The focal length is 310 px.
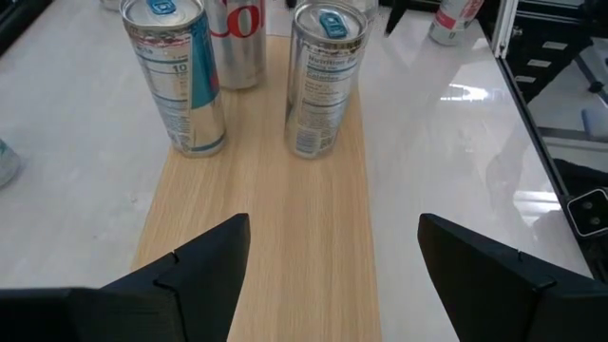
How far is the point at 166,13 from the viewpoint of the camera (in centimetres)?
20.6

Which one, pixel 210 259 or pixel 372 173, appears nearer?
pixel 210 259

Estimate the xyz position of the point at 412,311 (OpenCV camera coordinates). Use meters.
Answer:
(0.107, 0.139, 0.308)

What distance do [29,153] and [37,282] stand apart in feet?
0.489

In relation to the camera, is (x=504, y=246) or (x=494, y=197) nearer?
(x=504, y=246)

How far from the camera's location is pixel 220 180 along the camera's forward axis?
31.8cm

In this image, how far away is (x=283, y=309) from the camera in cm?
25.5

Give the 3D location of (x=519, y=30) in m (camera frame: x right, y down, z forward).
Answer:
(0.478, -0.322, 0.684)

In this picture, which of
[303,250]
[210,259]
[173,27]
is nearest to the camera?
[210,259]

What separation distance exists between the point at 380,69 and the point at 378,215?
0.261m

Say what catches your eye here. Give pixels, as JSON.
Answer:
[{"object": "slim silver-and-teal can", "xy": [176, 77]}]

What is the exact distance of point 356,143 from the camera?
1.230 ft

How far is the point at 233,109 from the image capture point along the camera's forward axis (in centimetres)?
37.2

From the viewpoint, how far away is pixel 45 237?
0.966ft

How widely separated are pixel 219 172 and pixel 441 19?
1.535 feet

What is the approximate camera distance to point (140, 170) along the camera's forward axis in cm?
35.1

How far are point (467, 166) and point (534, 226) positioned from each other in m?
0.108

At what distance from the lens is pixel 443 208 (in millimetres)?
384
